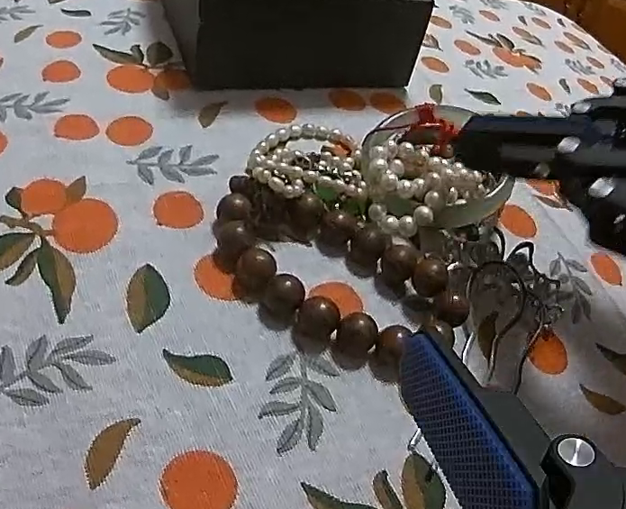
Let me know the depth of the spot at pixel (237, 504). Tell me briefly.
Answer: Roughly 0.143 m.
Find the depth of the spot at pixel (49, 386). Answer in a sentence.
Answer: I'd say 0.149 m.
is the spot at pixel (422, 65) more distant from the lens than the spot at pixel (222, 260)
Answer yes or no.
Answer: Yes.
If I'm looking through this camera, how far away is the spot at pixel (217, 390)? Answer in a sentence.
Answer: The spot at pixel (217, 390) sits about 0.164 m away.
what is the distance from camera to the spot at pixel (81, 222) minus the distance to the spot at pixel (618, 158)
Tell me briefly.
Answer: Roughly 0.039 m.
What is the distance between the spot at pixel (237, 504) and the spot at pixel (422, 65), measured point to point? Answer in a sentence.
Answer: That's roughly 0.284 m.
